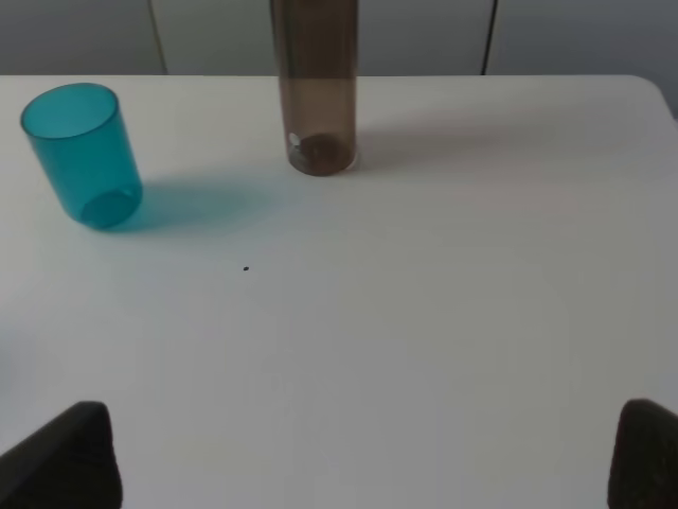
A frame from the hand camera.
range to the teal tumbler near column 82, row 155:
48 centimeters
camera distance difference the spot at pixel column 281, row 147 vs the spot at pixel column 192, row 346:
15 centimeters
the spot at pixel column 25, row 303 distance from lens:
48 centimeters
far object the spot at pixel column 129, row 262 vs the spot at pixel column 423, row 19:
The spot at pixel column 423, row 19
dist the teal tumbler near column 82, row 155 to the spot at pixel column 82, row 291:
10 centimeters
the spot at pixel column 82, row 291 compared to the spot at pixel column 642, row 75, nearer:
The spot at pixel column 82, row 291
